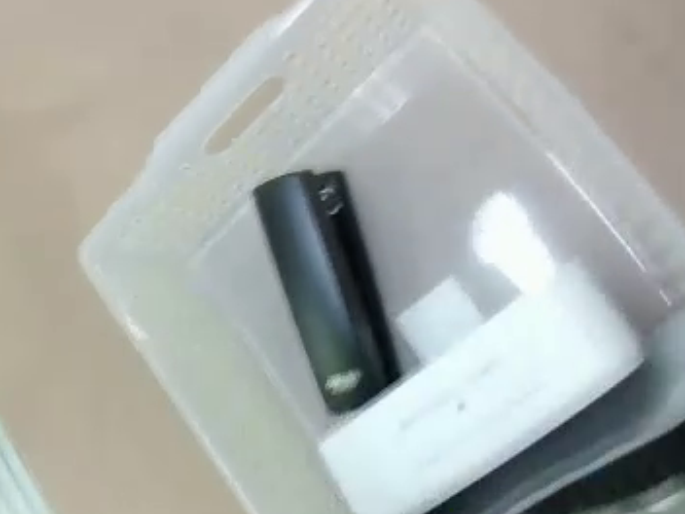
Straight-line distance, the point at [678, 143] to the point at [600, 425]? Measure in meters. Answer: 0.144 m
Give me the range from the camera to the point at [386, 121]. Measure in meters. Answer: 0.357 m
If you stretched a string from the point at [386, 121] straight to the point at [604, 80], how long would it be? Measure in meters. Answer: 0.112 m
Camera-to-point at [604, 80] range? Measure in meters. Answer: 0.320 m
